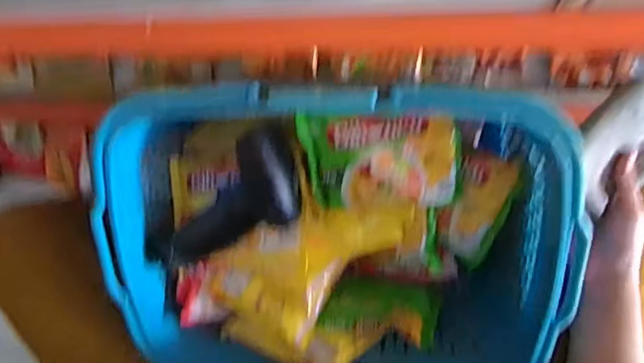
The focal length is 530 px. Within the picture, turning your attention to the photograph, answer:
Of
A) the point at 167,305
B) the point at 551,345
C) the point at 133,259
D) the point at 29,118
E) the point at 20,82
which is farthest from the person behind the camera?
the point at 29,118

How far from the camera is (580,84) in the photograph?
1.860ft

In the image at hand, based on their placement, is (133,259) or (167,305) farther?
(167,305)

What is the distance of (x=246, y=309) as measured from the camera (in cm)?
52.2

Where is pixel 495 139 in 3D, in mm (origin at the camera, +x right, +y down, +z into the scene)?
(186, -44, 567)

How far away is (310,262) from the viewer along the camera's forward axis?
0.51m

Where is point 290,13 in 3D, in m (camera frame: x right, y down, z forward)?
(-0.021, -0.114, 0.365)

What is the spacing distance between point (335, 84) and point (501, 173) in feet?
0.69

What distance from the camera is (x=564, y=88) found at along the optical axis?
1.853ft

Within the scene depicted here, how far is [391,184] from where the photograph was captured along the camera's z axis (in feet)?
1.57

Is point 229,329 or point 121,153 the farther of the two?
point 229,329

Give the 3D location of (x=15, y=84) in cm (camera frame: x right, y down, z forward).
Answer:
(-38.6, -12.1, 68.2)

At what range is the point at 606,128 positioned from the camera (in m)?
0.47

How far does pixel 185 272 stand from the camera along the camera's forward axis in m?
0.53

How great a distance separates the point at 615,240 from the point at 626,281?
3.8 cm

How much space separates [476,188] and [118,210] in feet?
1.07

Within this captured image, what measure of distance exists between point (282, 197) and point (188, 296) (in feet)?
0.53

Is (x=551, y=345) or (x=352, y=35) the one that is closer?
(x=551, y=345)

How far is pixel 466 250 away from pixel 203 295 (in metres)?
0.26

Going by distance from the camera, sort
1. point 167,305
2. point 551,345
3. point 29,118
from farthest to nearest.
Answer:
point 29,118 → point 167,305 → point 551,345

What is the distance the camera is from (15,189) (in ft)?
3.51

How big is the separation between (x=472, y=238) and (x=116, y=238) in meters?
0.33

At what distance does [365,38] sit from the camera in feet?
1.91
